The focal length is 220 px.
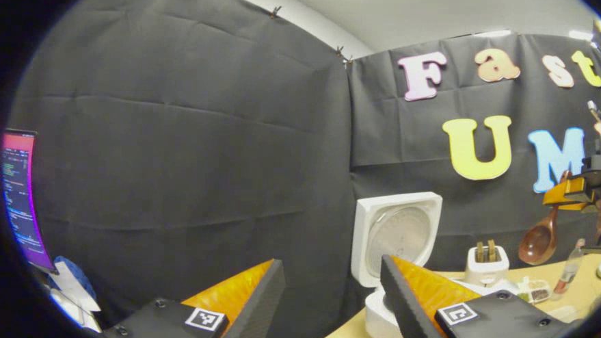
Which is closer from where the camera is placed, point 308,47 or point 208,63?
point 208,63

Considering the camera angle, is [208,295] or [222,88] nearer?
[208,295]

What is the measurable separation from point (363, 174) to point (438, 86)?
2.420ft

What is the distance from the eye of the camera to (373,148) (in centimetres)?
119.8

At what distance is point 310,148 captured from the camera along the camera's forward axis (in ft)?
3.508

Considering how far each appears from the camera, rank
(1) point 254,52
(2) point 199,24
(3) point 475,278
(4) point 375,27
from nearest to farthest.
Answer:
(3) point 475,278, (2) point 199,24, (1) point 254,52, (4) point 375,27

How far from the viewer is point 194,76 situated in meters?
0.643

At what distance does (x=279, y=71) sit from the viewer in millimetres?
950

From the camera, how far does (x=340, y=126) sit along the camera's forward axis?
1.247 meters

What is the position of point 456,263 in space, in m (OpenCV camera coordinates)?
(0.749, 0.543, 0.783)

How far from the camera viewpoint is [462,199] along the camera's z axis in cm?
80.9

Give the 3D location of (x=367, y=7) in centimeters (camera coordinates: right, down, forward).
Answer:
(79.0, -241.7, 203.1)

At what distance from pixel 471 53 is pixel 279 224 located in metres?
1.507

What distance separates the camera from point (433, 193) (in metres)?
0.494

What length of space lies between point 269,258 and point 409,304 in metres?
0.849

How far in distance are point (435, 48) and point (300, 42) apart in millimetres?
858

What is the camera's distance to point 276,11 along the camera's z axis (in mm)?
917

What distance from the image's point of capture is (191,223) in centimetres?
62.6

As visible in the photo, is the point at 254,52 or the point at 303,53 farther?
the point at 303,53

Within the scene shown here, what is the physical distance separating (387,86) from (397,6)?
1983 mm

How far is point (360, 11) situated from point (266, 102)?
2594 millimetres

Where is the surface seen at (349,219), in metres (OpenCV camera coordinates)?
(0.280, 0.337, 1.211)

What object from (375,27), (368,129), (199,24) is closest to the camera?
(199,24)
